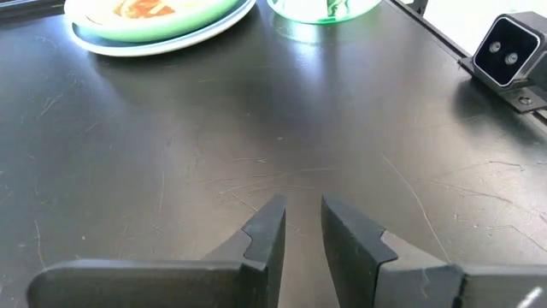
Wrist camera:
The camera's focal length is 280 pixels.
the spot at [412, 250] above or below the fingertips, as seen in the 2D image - below
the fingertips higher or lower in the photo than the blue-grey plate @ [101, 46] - lower
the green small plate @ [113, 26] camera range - 32 cm
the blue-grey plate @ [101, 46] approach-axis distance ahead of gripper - 26 cm
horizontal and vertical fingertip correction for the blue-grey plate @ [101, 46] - 22 cm left / 7 cm up
